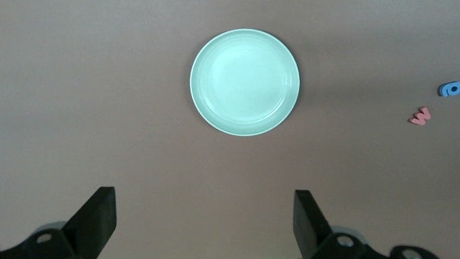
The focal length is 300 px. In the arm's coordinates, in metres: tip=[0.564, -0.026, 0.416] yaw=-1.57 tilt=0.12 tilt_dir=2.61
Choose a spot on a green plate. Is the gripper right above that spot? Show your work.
Green plate: at (245, 77)
Going straight down, the gripper lands at: (231, 81)
Error right in the picture ≈ 0.027 m
Error up in the picture ≈ 0.008 m
Picture right, in the arm's axes = (cos(yaw), sin(yaw)) = (cos(-1.57), sin(-1.57)) = (0.001, -1.000)
Picture up, in the arm's axes = (-sin(yaw), cos(yaw)) = (1.000, 0.001)
Move = error right × picture right + error up × picture up = 0.027 × (0.001, -1.000) + 0.008 × (1.000, 0.001) = (0.008, -0.027) m
Target = tip + move = (0.564, -0.026) + (0.008, -0.027) = (0.572, -0.053) m
Length of the move = √(0.008² + (-0.027)²) = 0.028 m
Lined up (within 0.02 m)? 0.028 ≥ 0.02, so no
